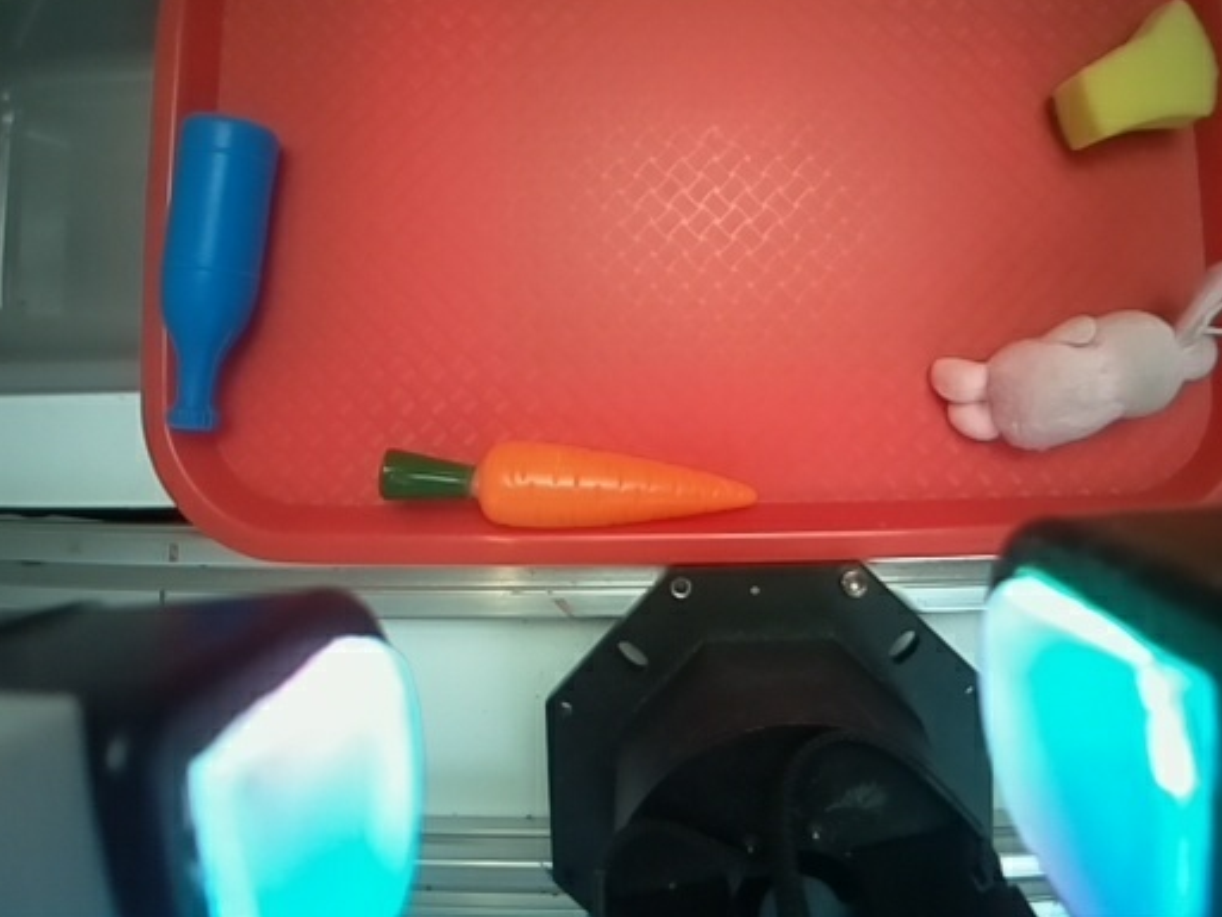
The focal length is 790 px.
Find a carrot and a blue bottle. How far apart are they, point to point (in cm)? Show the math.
Carrot: at (577, 482), depth ≈ 26.4 cm
Blue bottle: at (213, 251), depth ≈ 25.8 cm
Difference in the image plane ≈ 14.6 cm
Depth difference = 26.4 − 25.8 = 0.6 cm
Distance = √(difference in the image plane² + depth difference²) = √(14.6² + 0.6²) = 14.6 cm
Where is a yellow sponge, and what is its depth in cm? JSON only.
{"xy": [1139, 84], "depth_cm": 26.8}
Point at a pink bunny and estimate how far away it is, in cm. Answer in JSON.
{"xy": [1080, 379], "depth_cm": 25.2}
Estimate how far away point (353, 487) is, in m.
0.278
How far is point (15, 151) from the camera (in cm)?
28.3
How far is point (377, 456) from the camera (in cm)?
27.9
